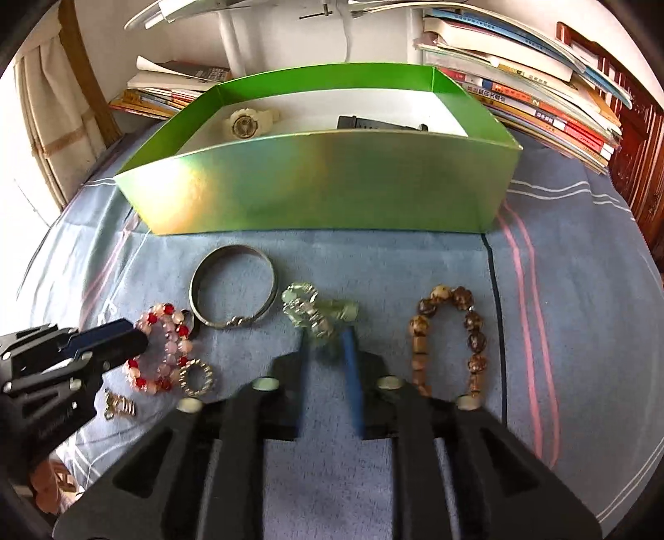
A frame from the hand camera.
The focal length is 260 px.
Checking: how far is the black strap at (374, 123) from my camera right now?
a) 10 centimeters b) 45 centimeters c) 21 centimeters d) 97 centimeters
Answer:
c
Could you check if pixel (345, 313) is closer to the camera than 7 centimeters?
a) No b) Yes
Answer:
a
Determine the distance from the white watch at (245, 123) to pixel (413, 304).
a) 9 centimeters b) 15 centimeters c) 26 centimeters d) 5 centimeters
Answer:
c
